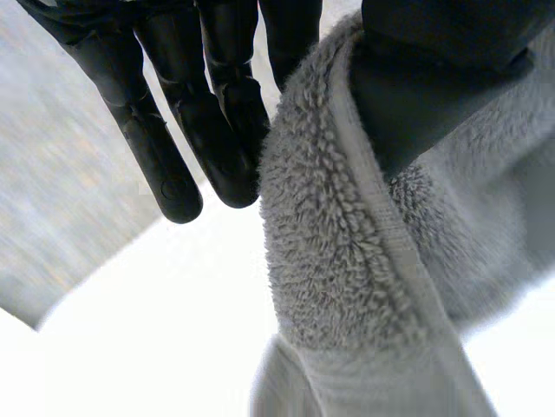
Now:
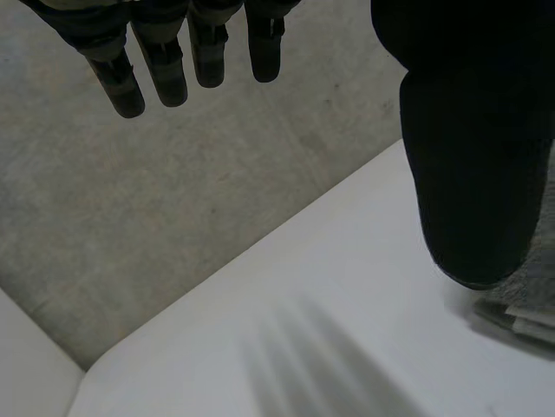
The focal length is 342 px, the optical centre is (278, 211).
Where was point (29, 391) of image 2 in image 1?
out of view
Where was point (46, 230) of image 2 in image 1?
out of view
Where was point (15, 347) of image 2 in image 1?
out of view
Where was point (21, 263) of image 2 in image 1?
out of view
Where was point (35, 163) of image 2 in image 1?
out of view
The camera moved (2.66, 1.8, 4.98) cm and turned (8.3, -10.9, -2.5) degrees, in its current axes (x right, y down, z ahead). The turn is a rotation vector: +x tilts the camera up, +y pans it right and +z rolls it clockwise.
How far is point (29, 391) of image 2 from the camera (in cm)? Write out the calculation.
Match in image 1: out of view, so can't triangulate
Depth by eye ≈ 47.5 cm
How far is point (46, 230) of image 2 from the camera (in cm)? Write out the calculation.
Match in image 1: out of view, so can't triangulate
Depth by eye ≈ 58.1 cm
